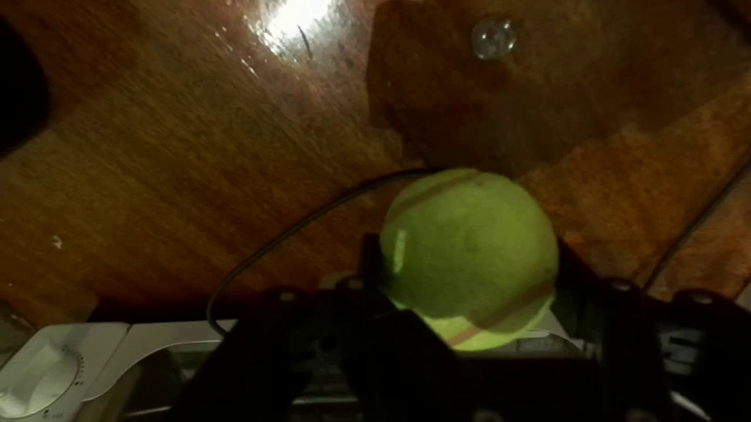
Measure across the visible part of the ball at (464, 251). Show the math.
Actual size ≈ 6.1 cm
Edges: (394, 198), (545, 312)
Size in pixels = √((545 − 394)² + (312 − 198)²) = 189 px
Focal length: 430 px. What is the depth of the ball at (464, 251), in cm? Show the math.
Distance = focal length × actual size ÷ size in pixels = 430 × 6.1 ÷ 189 = 13.9 cm
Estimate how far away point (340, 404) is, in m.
0.245
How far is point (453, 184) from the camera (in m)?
0.137
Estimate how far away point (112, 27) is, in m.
0.184
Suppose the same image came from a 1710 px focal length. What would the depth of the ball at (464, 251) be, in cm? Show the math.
Distance = focal length × actual size ÷ size in pixels = 1710 × 6.1 ÷ 189 = 55.2 cm
